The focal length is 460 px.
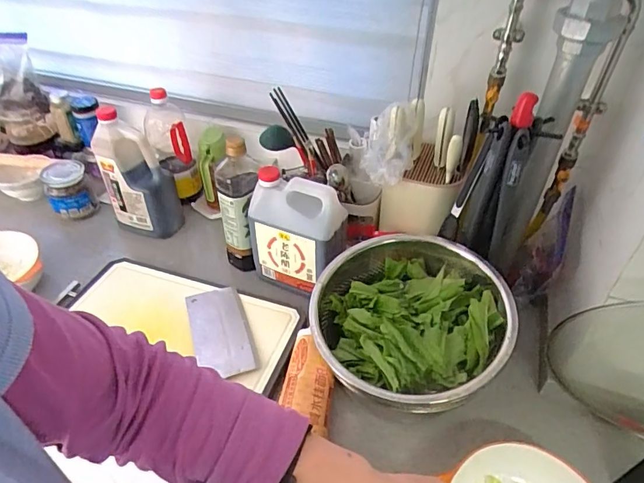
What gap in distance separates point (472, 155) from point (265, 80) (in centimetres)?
44.8

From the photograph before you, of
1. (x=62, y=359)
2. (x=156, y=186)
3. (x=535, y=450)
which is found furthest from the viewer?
(x=156, y=186)

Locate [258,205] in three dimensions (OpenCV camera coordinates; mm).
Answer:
(-113, -64, 819)

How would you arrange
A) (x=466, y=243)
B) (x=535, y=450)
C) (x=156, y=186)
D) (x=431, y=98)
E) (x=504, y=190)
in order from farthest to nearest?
1. (x=156, y=186)
2. (x=431, y=98)
3. (x=466, y=243)
4. (x=504, y=190)
5. (x=535, y=450)

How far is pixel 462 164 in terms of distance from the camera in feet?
2.49

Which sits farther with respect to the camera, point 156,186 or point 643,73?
point 156,186

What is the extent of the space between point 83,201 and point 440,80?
0.79m

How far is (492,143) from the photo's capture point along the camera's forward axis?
0.63 metres

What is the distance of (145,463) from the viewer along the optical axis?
336 mm

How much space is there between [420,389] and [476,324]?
0.402ft

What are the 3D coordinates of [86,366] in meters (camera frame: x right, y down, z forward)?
(-0.149, 0.079, 0.291)

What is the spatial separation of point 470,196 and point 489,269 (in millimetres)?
116

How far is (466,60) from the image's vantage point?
2.543 feet

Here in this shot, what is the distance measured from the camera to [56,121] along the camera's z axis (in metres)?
1.07

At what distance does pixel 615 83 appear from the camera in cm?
68.7

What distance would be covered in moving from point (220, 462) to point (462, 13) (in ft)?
2.32

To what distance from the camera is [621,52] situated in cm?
65.0

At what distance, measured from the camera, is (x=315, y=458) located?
34.8 cm

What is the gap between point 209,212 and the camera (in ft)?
3.46

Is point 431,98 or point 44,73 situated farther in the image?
point 44,73

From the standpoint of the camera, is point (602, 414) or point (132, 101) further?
point (132, 101)

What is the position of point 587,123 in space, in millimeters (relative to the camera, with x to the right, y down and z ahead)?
(417, -186, 722)

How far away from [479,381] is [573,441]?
24.4 cm
